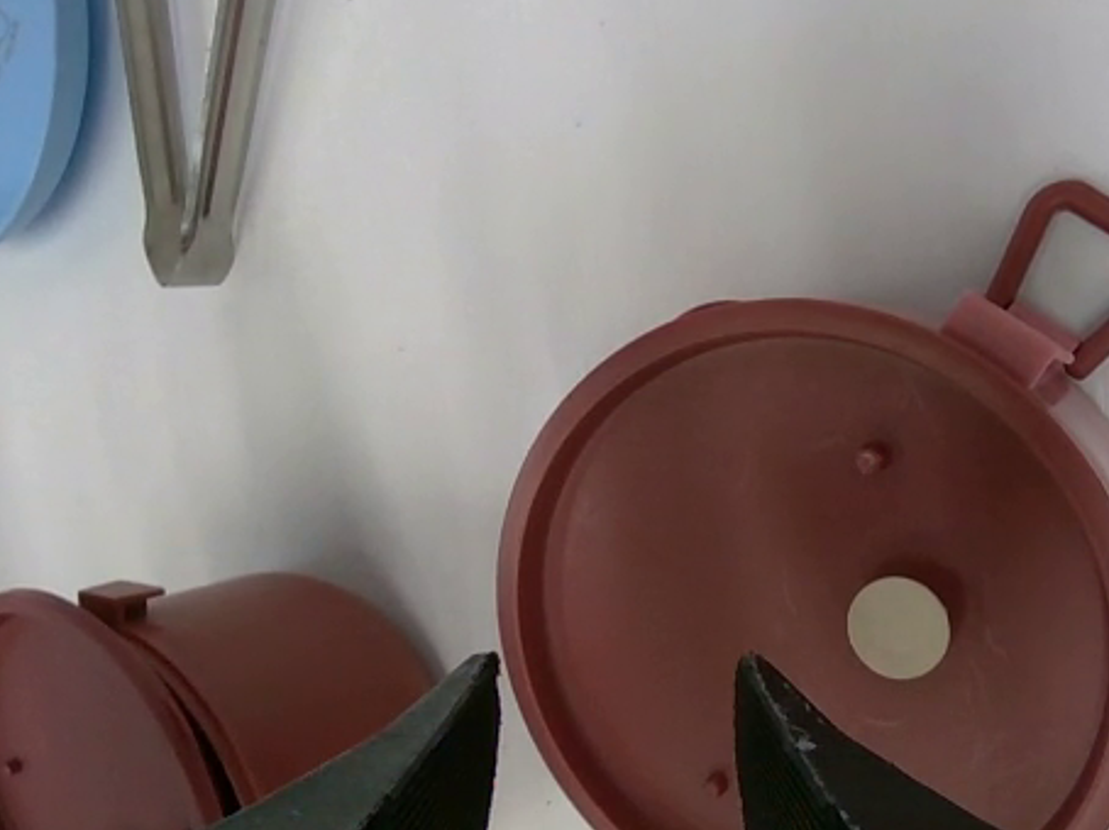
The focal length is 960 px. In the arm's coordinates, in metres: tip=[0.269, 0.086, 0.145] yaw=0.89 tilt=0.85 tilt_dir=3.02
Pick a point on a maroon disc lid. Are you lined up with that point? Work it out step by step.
Maroon disc lid: pixel (74, 760)
Where the gripper would land if lowered vertically: (783, 577)
Gap right in the image ≈ -0.221 m
Gap up in the image ≈ -0.081 m
Image right, in the arm's axes = (cos(yaw), sin(yaw)) = (cos(0.89), sin(0.89)) = (0.629, 0.777)
Image up, in the arm's axes = (-sin(yaw), cos(yaw)) = (-0.777, 0.629)
Move = gap right × image right + gap up × image up = -0.221 × (0.629, 0.777) + (-0.081) × (-0.777, 0.629) = (-0.076, -0.223) m
New position = tip + move = (0.269, 0.086) + (-0.076, -0.223) = (0.193, -0.137) m
Length of the move = √((-0.076)² + (-0.223)²) = 0.236 m
Lined up (within 0.02 m)? 0.236 ≥ 0.02, so no
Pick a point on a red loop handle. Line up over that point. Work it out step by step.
Red loop handle: pixel (1078, 198)
Where the gripper would land if lowered vertically: (783, 577)
Gap right in the image ≈ 0.048 m
Gap up in the image ≈ 0.085 m
Image right, in the arm's axes = (cos(yaw), sin(yaw)) = (cos(0.89), sin(0.89)) = (0.629, 0.777)
Image up, in the arm's axes = (-sin(yaw), cos(yaw)) = (-0.777, 0.629)
Move = gap right × image right + gap up × image up = 0.048 × (0.629, 0.777) + 0.085 × (-0.777, 0.629) = (-0.036, 0.091) m
New position = tip + move = (0.269, 0.086) + (-0.036, 0.091) = (0.233, 0.177) m
Length of the move = √((-0.036)² + 0.091²) = 0.098 m
Lined up already (within 0.02 m)? 0.098 ≥ 0.02, so no
